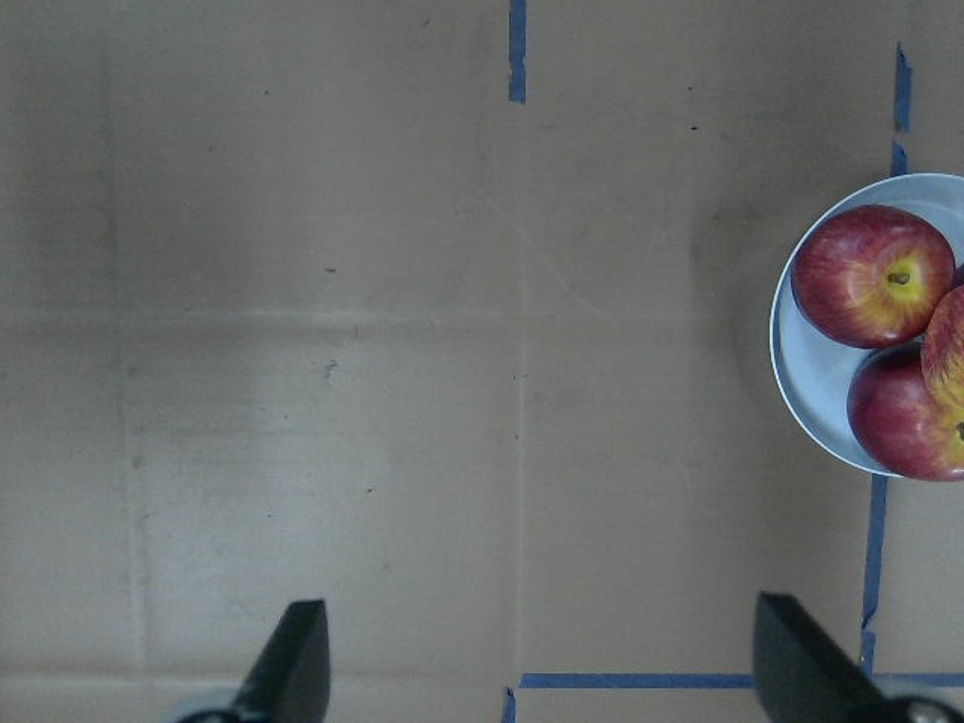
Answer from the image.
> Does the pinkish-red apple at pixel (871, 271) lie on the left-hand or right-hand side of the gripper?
right
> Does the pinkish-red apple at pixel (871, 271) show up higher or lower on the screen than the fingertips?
higher
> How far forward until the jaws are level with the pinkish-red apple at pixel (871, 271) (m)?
0.215
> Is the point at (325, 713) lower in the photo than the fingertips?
yes
